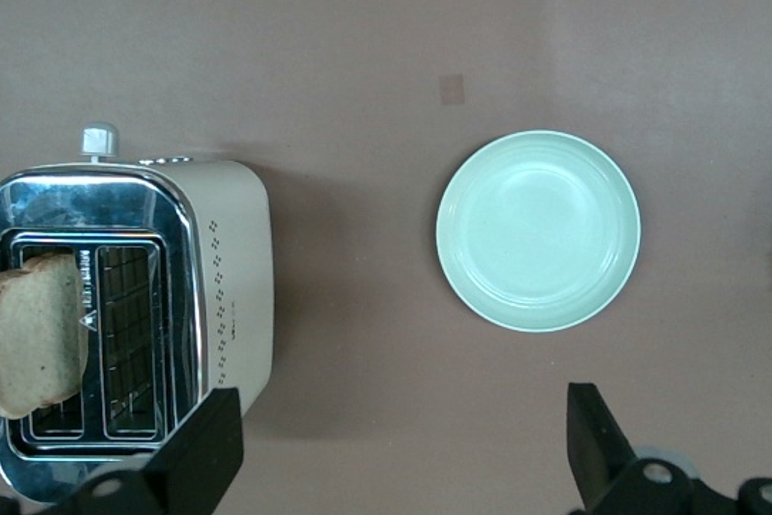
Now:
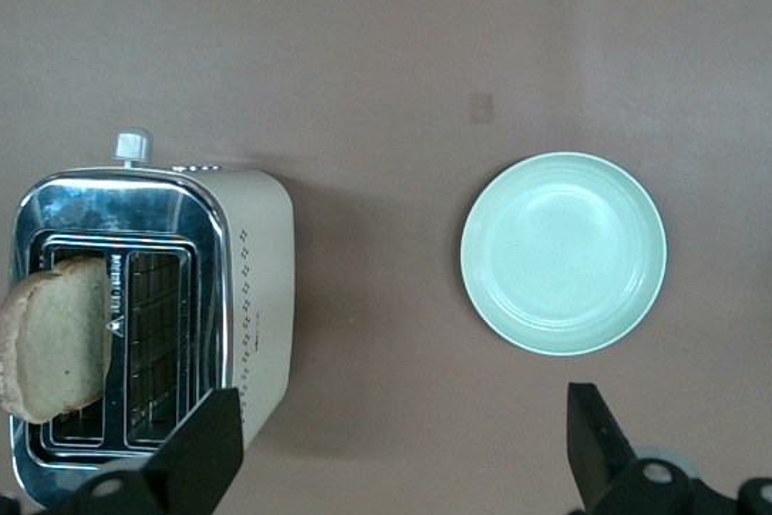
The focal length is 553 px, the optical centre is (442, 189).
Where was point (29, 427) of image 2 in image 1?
[8, 423]
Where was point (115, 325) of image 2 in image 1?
[88, 319]
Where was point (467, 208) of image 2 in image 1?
[441, 190]
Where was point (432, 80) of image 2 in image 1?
[402, 63]
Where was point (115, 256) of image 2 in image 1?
[84, 252]
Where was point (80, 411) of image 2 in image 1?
[60, 405]
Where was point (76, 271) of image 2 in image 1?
[45, 267]
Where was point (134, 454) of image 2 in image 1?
[116, 446]
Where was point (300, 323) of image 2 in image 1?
[281, 310]
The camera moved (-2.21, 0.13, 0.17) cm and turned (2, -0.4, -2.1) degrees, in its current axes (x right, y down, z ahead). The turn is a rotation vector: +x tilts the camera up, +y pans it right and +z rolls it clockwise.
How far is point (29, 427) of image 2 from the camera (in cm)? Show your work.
Match in image 1: (8, 423)
Lens distortion: small
With the camera's turn undone = (8, 423) rotated by (-2, 0.4, 2.1) degrees = (-1, 428)
Disparity in x = -1 - 29 = -30 px
Pixels from centre = -1 - 442 = -443 px
Depth = (focal length * move right - pixels from centre * move ahead) / disparity = (553 * (-2.21) - (-443) * 0.17) / (-30) = (-1222.13 - (-75.31)) / (-30) = -1146.82 / (-30) = 38.2 cm
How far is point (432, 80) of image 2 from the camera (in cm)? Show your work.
Match in image 1: (402, 63)
Lens distortion: small
With the camera's turn undone = (402, 63) rotated by (-2, 0.4, 2.1) degrees = (410, 82)
Disparity in x = 410 - 432 = -22 px
Pixels from centre = 410 - 442 = -32 px
Depth = (focal length * move right - pixels from centre * move ahead) / disparity = (553 * (-2.21) - (-32) * 0.17) / (-22) = (-1222.13 - (-5.44)) / (-22) = -1216.69 / (-22) = 55.3 cm
